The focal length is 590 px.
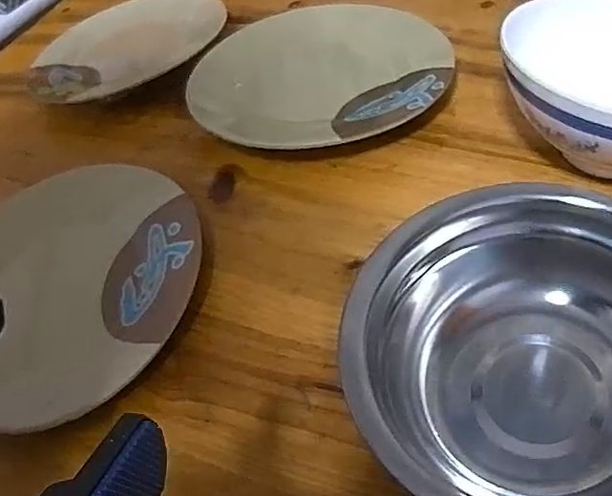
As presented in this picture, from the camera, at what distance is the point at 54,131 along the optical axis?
35.5cm

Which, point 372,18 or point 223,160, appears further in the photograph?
point 372,18

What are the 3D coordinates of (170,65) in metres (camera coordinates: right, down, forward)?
(-0.089, -0.115, 0.356)

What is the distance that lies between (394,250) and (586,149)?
0.315ft

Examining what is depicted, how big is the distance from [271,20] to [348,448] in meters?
0.279

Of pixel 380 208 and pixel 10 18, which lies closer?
pixel 380 208

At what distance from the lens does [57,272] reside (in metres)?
0.263

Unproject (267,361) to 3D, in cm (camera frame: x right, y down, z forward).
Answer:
(-1.5, 4.3, 21.7)

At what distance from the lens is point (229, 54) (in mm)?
345

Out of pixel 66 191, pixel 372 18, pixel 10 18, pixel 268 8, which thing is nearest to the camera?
pixel 66 191

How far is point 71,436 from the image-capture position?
209mm

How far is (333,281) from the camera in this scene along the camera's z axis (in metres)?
0.237

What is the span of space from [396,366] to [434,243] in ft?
0.153

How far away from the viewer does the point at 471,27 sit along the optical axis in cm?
36.1

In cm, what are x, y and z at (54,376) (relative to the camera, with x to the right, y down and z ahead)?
(-10.3, 5.1, 22.0)

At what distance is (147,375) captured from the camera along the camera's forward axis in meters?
0.222

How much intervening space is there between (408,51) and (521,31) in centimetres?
9.0

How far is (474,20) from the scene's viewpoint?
0.366 metres

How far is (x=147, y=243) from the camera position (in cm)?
26.0

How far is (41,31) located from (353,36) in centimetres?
31.9

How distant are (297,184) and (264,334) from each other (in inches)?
3.32

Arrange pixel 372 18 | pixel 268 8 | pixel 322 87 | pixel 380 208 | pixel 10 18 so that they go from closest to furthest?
pixel 380 208 → pixel 322 87 → pixel 372 18 → pixel 268 8 → pixel 10 18

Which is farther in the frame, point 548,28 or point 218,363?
point 548,28
